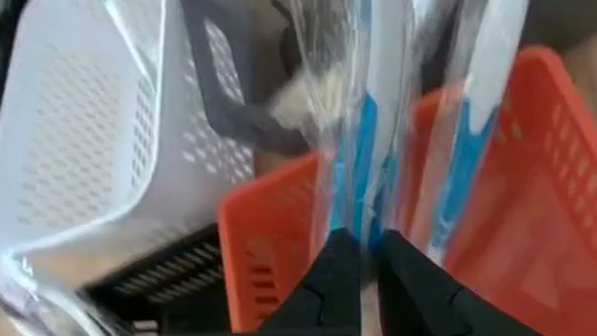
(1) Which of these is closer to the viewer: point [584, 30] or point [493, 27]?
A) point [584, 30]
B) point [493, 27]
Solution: B
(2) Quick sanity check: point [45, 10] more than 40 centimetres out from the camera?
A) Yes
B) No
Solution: B
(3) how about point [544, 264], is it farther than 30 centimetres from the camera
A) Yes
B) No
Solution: B
